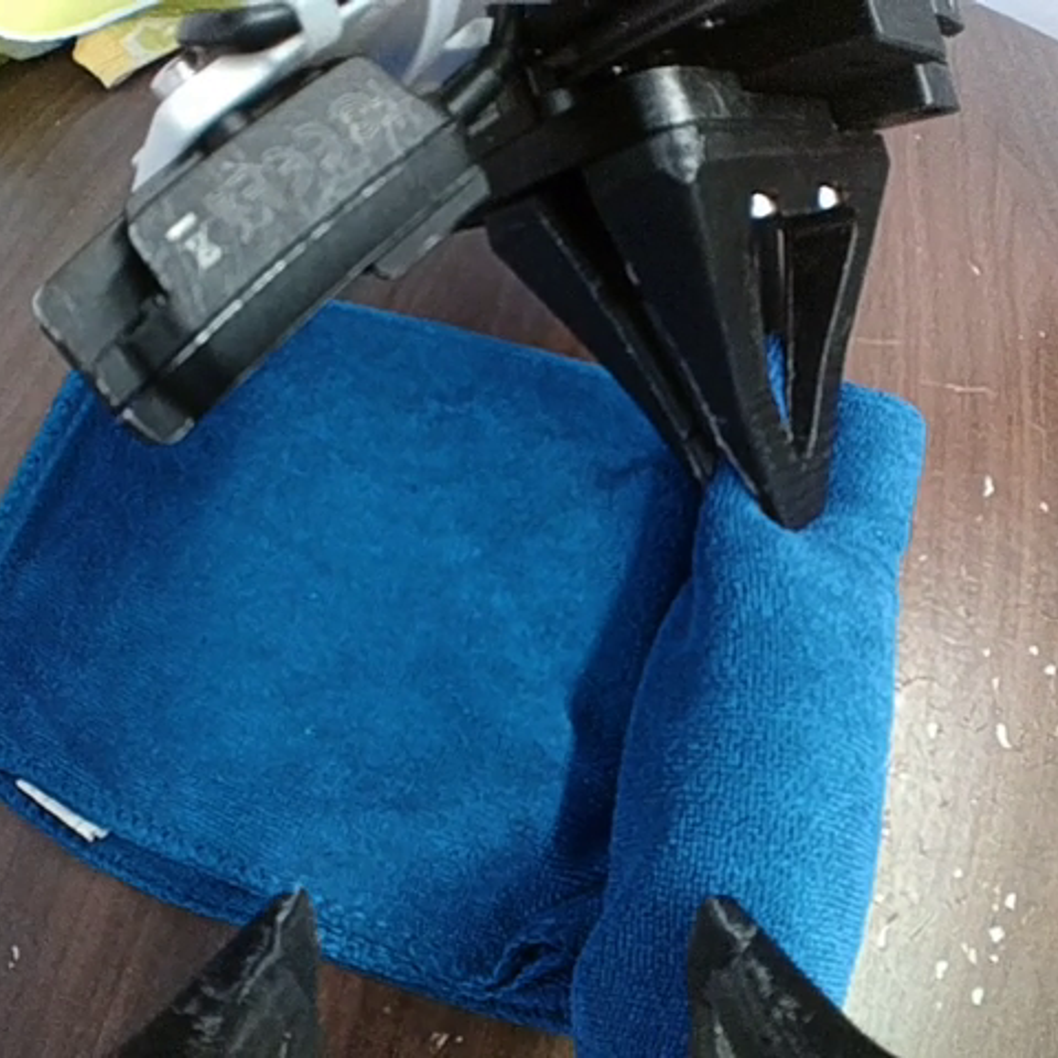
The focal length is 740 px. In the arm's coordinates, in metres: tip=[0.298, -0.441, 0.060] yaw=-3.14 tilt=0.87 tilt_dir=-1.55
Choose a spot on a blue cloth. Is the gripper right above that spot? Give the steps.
Blue cloth: at (415, 649)
Going straight down, the gripper lands at: (506, 923)
Offset right in the picture ~ -0.019 m
Offset up in the picture ~ 0.053 m
Picture right, in the arm's axes = (cos(yaw), sin(yaw)) = (cos(-3.14), sin(-3.14)) = (-1.000, -0.002)
Picture up, in the arm's axes = (-sin(yaw), cos(yaw)) = (0.002, -1.000)
Move = offset right * picture right + offset up * picture up = -0.019 * (-1.000, -0.002) + 0.053 * (0.002, -1.000) = (0.019, -0.053) m
Goal = tip + move = (0.298, -0.441) + (0.019, -0.053) = (0.317, -0.494) m
Distance to move = sqrt(0.019**2 + (-0.053)**2) = 0.056 m
Lined up (within 0.02 m)? 0.056 >= 0.02, so no
